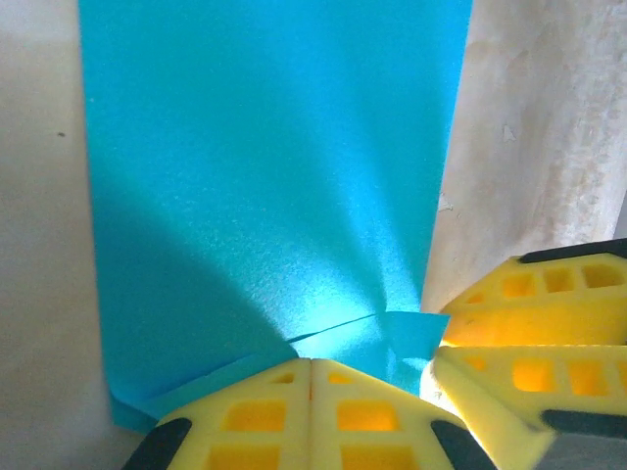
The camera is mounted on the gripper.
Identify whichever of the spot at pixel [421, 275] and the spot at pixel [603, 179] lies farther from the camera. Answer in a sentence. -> Between the spot at pixel [421, 275] and the spot at pixel [603, 179], the greater distance from the camera belongs to the spot at pixel [603, 179].
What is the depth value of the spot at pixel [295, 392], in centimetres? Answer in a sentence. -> Looking through the camera, the spot at pixel [295, 392] is about 7.4 cm away.
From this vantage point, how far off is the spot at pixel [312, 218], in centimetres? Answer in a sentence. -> The distance between the camera and the spot at pixel [312, 218] comes out to 8.3 cm.
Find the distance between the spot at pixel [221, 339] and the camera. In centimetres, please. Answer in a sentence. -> The estimated depth of the spot at pixel [221, 339] from the camera is 7.4 cm.
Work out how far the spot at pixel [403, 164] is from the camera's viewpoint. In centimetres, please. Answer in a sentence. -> Relative to the camera, the spot at pixel [403, 164] sits at a depth of 10.3 cm.
